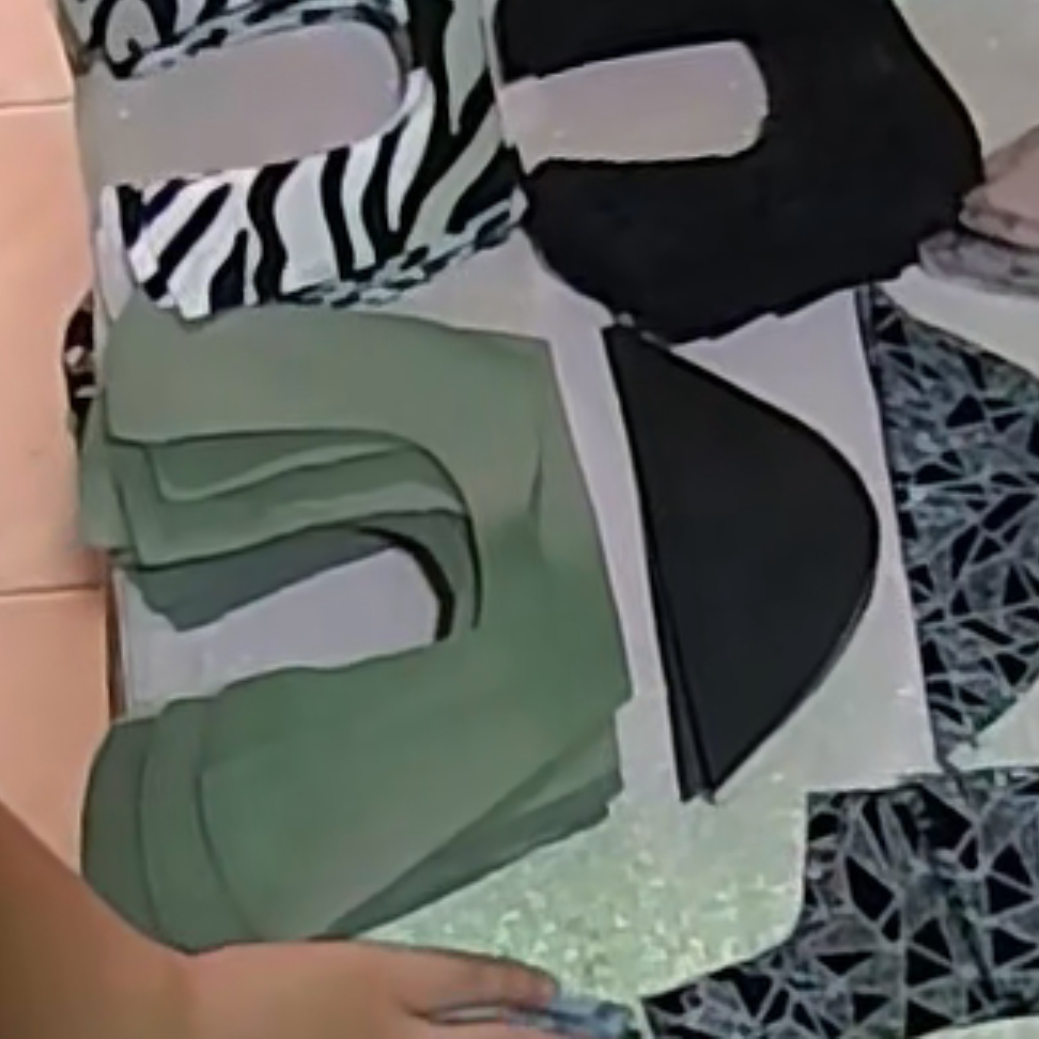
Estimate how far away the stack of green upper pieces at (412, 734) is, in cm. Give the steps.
Edges: (351, 311), (351, 934)
Real span ≈ 17.8 cm
Span in the image = 934 - 311 = 623 px
Focal length ≈ 1840 px
Depth = focal length · real span / span in the image = 1840 · 17.8 / 623 = 52.6 cm
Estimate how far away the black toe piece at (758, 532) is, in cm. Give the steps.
Edges: (633, 329), (710, 795)
Real span ≈ 14.4 cm
Span in the image = √((710 - 633)² + (795 - 329)²) = 472 px
Depth = focal length · real span / span in the image = 1840 · 14.4 / 472 = 56.1 cm
